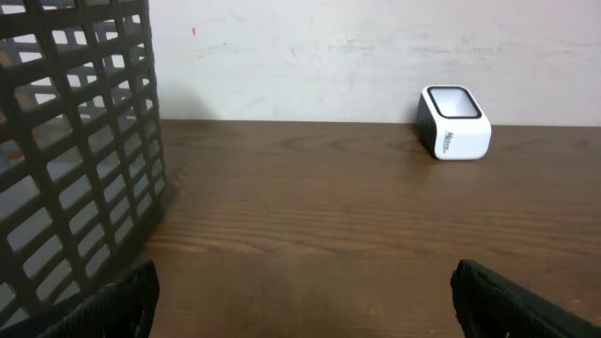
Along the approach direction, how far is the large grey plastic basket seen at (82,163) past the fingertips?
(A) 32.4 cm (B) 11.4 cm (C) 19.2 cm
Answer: (B)
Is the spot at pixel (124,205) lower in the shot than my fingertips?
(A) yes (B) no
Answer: (B)
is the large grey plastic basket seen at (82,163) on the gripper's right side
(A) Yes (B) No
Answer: (B)
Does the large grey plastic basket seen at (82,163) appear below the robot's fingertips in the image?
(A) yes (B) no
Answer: (B)
